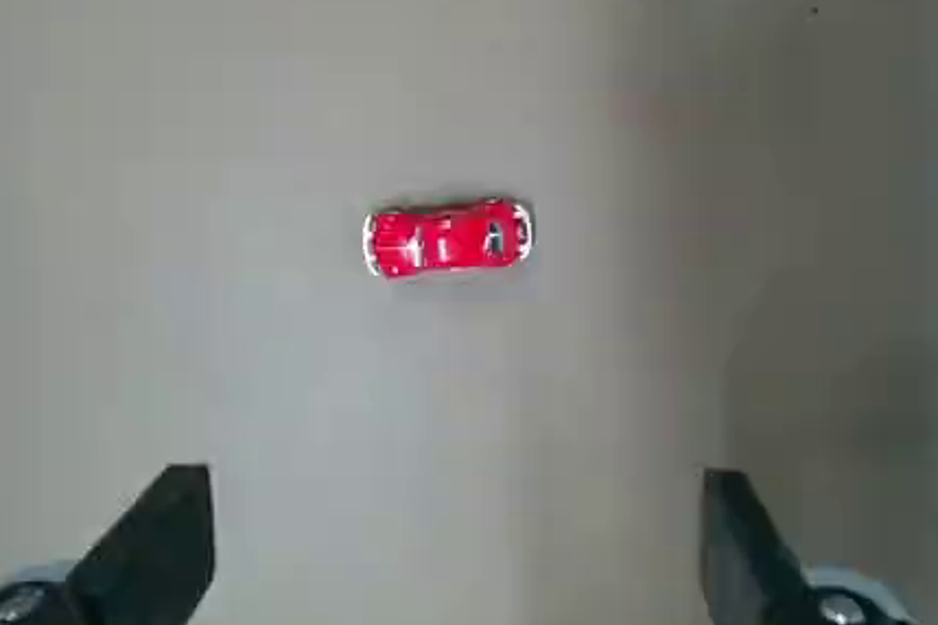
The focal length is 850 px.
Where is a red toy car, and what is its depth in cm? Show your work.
Location: (486, 234)
Edges: (363, 246), (532, 230)
Span in pixels = √((532 - 363)² + (246 - 230)²) = 170 px
True span ≈ 11.9 cm
Depth = focal length · true span / span in pixels = 850 · 11.9 / 170 = 59.5 cm
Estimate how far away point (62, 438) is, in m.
0.627
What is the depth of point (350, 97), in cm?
60.0
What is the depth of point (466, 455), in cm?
62.9
